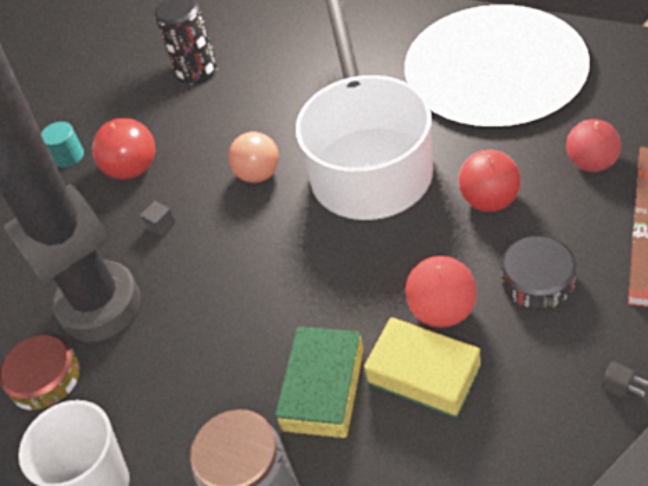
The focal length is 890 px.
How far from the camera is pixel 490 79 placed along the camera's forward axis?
4.164 feet

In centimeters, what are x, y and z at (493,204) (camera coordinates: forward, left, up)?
(108.7, -20.7, 4.7)

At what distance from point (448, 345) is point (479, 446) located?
11.0 cm

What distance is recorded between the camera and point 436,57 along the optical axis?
4.297ft

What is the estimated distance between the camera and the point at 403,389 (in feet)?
3.166

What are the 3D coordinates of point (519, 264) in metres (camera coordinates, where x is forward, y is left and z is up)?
(1.025, -0.225, -0.025)

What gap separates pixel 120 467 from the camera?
0.932 metres

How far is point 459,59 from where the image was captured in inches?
51.45

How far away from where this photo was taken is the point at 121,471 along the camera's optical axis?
93.8 centimetres

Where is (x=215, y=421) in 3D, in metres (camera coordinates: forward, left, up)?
(0.841, 0.100, -0.166)

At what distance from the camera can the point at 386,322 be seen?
1045 mm

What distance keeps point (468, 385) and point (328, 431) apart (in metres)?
0.157

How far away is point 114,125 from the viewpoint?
121.8cm

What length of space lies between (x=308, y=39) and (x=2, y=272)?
57.5 centimetres

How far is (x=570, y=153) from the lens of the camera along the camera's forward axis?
1.120 m
